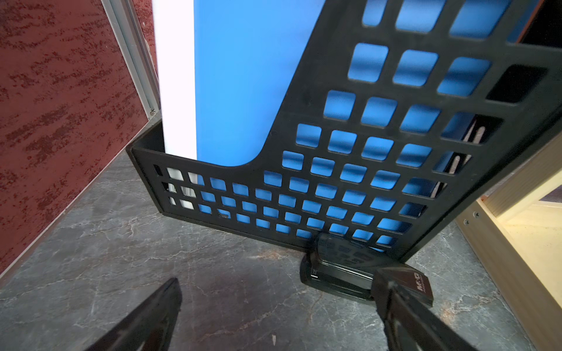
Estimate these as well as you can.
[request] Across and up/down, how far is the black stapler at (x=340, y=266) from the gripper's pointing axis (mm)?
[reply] right: 48 and down: 42
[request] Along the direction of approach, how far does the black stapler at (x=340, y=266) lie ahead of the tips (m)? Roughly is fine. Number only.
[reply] 0.04
